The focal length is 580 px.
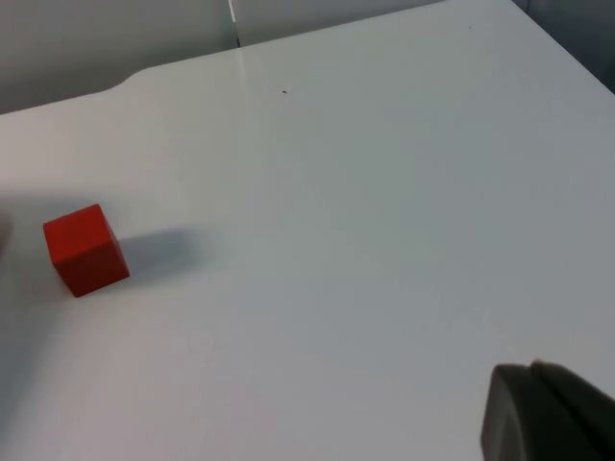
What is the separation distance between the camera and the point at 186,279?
0.513m

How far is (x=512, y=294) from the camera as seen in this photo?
47.4 cm

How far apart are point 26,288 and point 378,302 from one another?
309 mm

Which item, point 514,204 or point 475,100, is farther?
point 475,100

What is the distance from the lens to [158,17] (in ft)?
2.392

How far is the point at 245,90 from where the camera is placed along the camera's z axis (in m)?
0.693

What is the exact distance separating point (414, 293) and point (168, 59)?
48.6cm

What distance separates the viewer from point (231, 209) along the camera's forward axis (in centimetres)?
56.5

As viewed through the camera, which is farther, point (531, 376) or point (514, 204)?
point (514, 204)

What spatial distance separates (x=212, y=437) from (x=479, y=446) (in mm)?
183

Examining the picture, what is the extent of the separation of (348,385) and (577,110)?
398 millimetres

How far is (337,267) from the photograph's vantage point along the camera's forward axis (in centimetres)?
50.8

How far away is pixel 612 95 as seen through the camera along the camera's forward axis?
63.1cm

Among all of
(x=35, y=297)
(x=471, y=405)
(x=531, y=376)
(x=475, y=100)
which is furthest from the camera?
(x=475, y=100)

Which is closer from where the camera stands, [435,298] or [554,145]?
[435,298]

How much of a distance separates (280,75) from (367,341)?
0.386 meters

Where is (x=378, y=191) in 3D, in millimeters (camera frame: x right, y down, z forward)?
(69, -54, 565)

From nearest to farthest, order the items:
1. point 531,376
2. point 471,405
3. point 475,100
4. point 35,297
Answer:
point 531,376 → point 471,405 → point 35,297 → point 475,100

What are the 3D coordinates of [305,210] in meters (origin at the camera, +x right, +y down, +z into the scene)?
(-0.001, -0.035, 0.556)

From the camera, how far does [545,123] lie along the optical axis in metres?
0.609

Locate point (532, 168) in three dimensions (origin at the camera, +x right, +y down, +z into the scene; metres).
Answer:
(0.217, -0.076, 0.567)

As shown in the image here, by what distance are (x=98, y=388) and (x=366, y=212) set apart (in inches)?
10.80

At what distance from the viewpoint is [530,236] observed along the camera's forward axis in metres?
0.512
